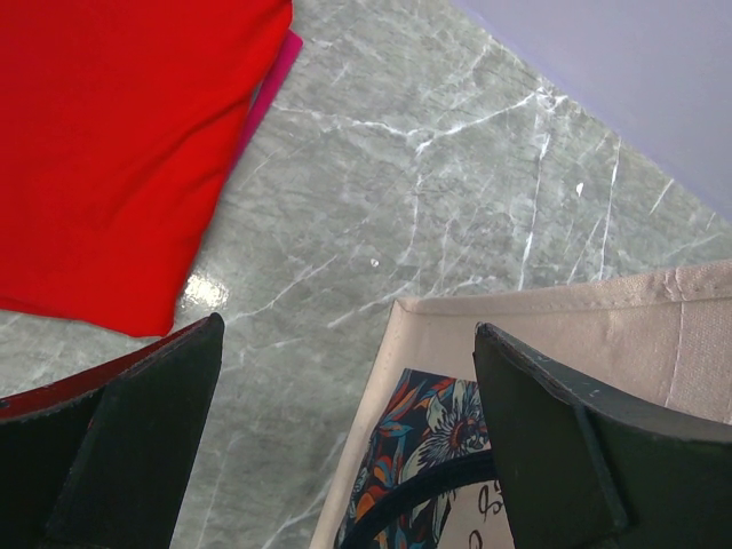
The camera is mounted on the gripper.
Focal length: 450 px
<question>Along the gripper's forward direction, how far do the fingertips have left to the red folded cloth at (114, 149)?</question>
<answer>0.147 m</answer>
<question>How far do the fingertips need to slide left or right to match up with the red folded cloth at (114, 149)?</question>
<answer>0.147 m left</answer>
